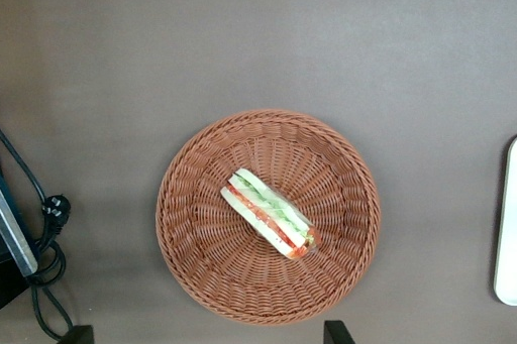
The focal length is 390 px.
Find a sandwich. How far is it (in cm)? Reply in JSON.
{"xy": [269, 213], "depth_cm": 46.5}
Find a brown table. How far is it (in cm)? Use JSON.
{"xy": [238, 40], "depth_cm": 51.9}
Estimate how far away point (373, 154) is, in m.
0.55
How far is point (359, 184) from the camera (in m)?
0.52
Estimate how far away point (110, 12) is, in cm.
51.0
